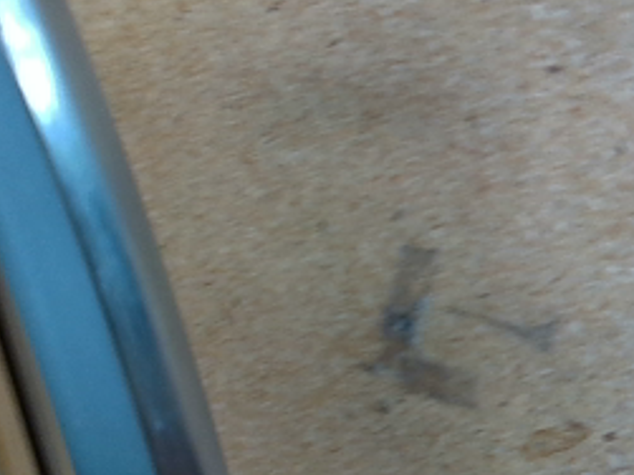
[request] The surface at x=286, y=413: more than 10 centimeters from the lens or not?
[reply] yes
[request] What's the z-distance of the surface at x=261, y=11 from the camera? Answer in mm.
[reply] 221 millimeters
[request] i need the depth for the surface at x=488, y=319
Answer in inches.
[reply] 8.1 inches
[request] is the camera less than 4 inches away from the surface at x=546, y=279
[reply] no
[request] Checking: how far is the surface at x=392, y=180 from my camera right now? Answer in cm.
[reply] 21.2 centimeters
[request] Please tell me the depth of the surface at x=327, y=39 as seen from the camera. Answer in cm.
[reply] 21.2 centimeters
